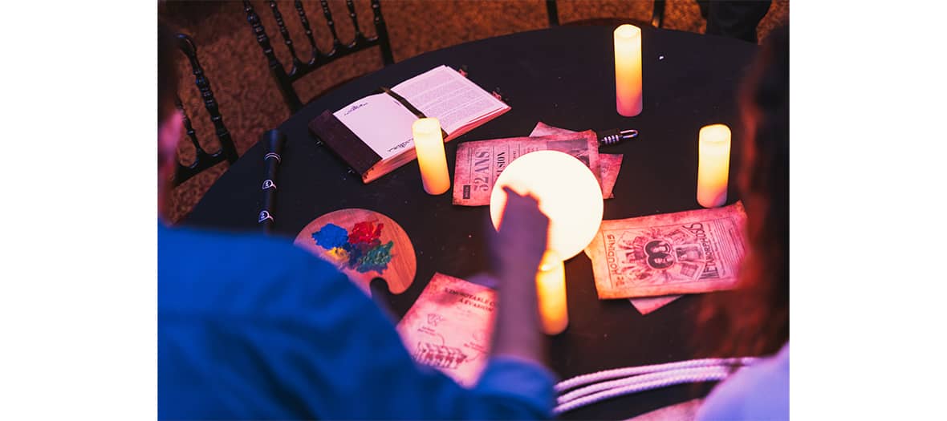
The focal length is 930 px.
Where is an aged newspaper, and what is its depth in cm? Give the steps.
Position in the image: (668, 253)
Endpoints: (593, 267), (742, 240)
Span in the image = sqrt((742 - 593)**2 + (267 - 240)**2) = 151 px
Real span ~ 27.1 cm
Distance from the camera = focal length * real span / span in the image = 930 * 27.1 / 151 = 166.9 cm
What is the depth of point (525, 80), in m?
2.11
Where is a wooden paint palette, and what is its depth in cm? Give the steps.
Position in the image: (363, 247)
Endpoints: (306, 225), (416, 269)
Span in the image = sqrt((416 - 306)**2 + (269 - 225)**2) = 118 px
Real span ~ 22.3 cm
Distance from the camera = focal length * real span / span in the image = 930 * 22.3 / 118 = 175.8 cm
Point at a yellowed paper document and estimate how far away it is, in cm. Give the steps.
Position in the image: (506, 151)
Endpoints: (454, 176), (596, 138)
Span in the image = sqrt((596 - 454)**2 + (176 - 138)**2) = 147 px
Real span ~ 29.9 cm
Distance from the camera = focal length * real span / span in the image = 930 * 29.9 / 147 = 189.2 cm
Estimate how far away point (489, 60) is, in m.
2.19
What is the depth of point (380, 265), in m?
1.73
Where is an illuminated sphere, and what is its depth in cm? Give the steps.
Position in the image: (555, 196)
Endpoints: (510, 163), (598, 231)
Span in the image = sqrt((598 - 510)**2 + (231 - 163)**2) = 111 px
Real span ~ 18.2 cm
Distance from the camera = focal length * real span / span in the image = 930 * 18.2 / 111 = 152.5 cm
